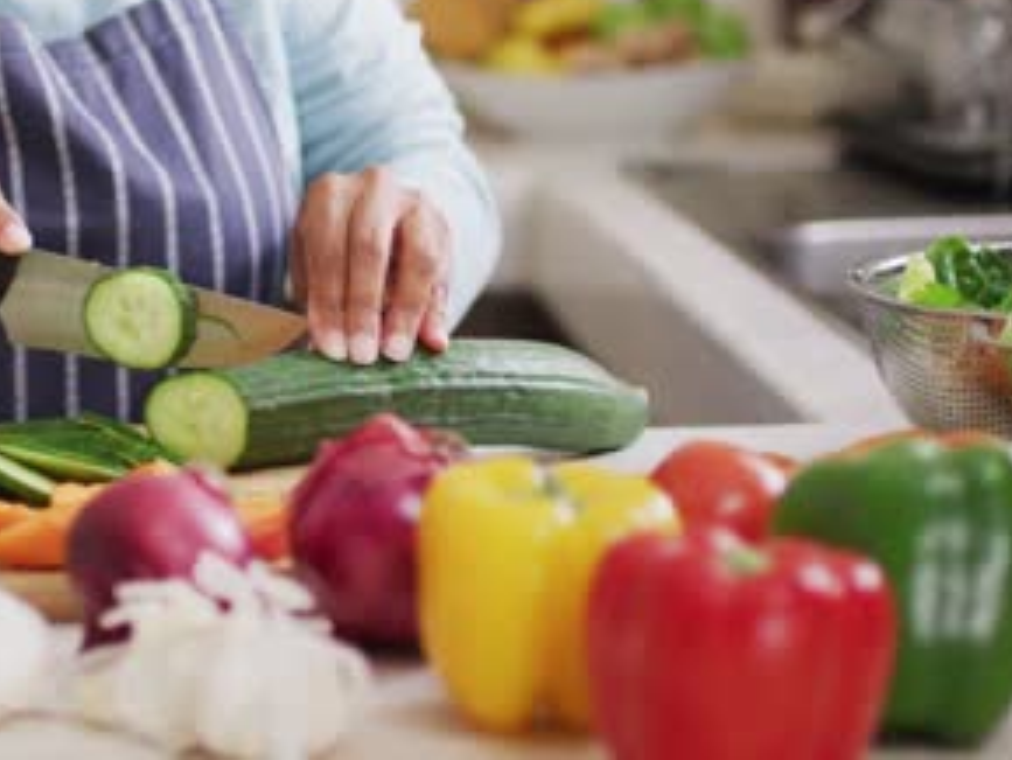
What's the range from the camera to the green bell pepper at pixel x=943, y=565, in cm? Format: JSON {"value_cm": 146.7}
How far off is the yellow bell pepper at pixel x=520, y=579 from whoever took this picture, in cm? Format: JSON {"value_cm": 147.4}
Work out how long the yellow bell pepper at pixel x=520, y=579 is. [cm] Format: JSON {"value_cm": 9.4}
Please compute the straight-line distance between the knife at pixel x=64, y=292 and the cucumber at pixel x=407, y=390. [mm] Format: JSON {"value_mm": 160}
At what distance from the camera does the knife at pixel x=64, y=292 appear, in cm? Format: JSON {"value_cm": 189.4}
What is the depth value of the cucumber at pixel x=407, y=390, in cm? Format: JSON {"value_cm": 187.1}
